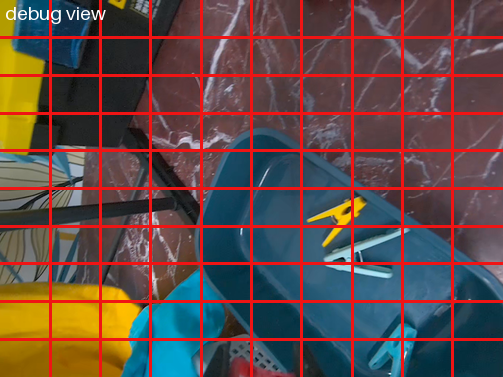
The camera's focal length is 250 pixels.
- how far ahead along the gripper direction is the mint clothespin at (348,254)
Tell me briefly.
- About 128 millimeters, forward only.
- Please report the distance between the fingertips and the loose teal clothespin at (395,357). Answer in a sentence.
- The gap is 176 millimeters.
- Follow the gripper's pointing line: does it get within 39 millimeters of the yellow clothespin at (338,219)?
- No
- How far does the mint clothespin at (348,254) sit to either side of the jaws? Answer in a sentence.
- That's 79 millimeters to the right.
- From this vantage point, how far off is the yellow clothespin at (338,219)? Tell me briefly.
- 232 millimeters from the camera.
